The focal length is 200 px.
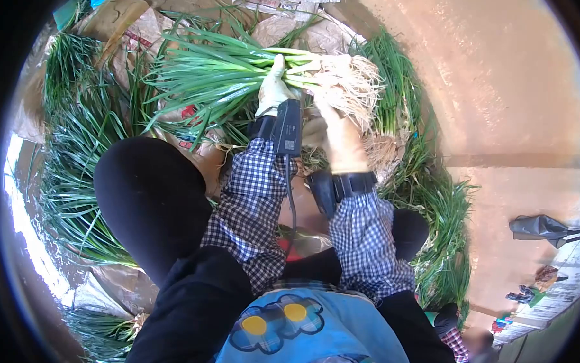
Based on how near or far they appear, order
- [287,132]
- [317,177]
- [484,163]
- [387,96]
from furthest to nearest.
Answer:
1. [484,163]
2. [387,96]
3. [317,177]
4. [287,132]

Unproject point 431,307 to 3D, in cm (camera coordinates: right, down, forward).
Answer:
(136.2, 125.1, 127.2)

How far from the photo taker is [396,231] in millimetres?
422

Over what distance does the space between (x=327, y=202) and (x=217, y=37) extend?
1.359 ft

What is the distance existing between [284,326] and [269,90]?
298mm

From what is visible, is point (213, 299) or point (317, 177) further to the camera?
point (317, 177)

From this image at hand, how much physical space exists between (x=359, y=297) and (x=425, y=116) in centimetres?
122.5

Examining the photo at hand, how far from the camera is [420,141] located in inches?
37.97

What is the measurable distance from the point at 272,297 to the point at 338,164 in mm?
199

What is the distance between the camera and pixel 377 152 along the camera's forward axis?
0.645m

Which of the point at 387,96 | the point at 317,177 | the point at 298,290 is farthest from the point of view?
the point at 387,96

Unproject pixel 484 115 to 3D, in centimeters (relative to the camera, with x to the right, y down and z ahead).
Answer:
(118.3, -41.7, 71.4)

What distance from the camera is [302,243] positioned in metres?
0.698

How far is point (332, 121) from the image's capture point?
0.275 m

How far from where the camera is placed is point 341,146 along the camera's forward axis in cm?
27.5

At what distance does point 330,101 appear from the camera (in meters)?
0.269

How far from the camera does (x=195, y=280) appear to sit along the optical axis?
0.168m

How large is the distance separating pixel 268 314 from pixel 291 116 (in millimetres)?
216

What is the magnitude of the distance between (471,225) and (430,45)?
1898mm

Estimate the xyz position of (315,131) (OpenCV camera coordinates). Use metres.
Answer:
(0.040, -0.079, 0.306)

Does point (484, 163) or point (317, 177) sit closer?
point (317, 177)

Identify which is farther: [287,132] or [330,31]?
[330,31]

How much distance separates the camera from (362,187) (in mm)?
269
